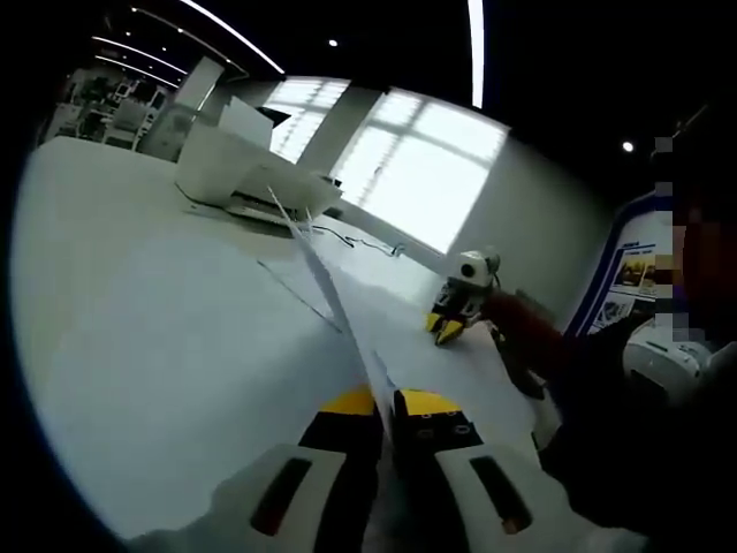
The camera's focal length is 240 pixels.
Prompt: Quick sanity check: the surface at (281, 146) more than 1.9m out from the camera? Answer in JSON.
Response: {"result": true}

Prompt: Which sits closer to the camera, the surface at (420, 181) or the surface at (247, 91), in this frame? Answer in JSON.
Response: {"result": "surface at (420, 181)"}

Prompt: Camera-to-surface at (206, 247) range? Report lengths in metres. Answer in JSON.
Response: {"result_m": 0.24}

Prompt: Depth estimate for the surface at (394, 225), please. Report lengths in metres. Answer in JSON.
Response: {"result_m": 2.72}

